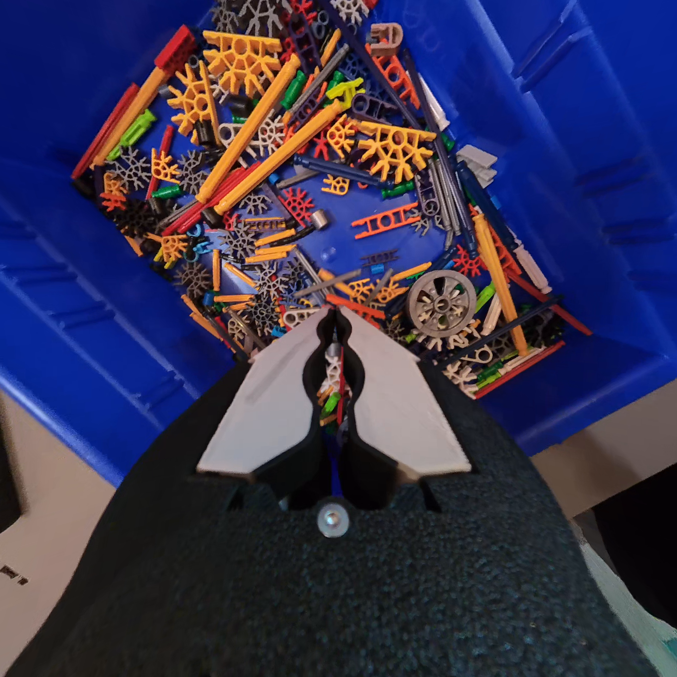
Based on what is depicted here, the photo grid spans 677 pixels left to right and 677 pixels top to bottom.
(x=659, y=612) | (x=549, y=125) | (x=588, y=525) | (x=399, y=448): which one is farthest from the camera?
(x=588, y=525)

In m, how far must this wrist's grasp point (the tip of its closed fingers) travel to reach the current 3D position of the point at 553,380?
0.127

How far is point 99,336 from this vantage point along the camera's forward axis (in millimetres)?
126

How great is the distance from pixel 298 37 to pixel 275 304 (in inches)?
5.24

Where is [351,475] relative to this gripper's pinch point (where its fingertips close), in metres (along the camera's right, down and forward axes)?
(0.008, 0.100, 0.024)

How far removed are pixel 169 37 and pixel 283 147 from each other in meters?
0.076

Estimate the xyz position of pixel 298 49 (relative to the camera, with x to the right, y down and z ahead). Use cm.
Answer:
(-2.0, -14.1, 13.9)

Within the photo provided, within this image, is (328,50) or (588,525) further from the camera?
(588,525)

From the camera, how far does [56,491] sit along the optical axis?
238 millimetres

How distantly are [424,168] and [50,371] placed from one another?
19.1 centimetres

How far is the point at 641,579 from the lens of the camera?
11.64 inches

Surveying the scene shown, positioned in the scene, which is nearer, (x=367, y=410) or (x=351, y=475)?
(x=367, y=410)

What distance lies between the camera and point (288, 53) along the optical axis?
144 mm

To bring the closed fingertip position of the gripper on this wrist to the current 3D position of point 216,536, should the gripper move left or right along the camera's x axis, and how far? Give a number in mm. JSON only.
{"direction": "left", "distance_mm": 21}

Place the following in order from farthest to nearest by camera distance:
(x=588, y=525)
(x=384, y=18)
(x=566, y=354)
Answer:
1. (x=588, y=525)
2. (x=566, y=354)
3. (x=384, y=18)

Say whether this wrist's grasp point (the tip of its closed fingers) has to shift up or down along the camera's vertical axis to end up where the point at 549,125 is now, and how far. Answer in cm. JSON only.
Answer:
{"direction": "up", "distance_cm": 6.4}

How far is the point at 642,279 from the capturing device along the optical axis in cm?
11.6

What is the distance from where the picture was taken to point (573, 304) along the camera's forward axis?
0.162 meters

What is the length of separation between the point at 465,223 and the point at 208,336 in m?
0.166

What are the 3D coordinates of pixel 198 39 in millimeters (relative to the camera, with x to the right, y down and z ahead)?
(-73, -155, 147)

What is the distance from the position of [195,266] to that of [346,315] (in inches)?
4.39

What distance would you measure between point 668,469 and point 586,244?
29.2cm

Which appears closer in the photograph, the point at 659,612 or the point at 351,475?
the point at 351,475

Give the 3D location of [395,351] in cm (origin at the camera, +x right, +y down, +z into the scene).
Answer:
(2.0, 0.4, 10.1)

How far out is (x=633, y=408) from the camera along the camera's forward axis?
191 millimetres

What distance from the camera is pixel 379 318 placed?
17.7 cm

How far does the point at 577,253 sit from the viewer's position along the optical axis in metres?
0.136
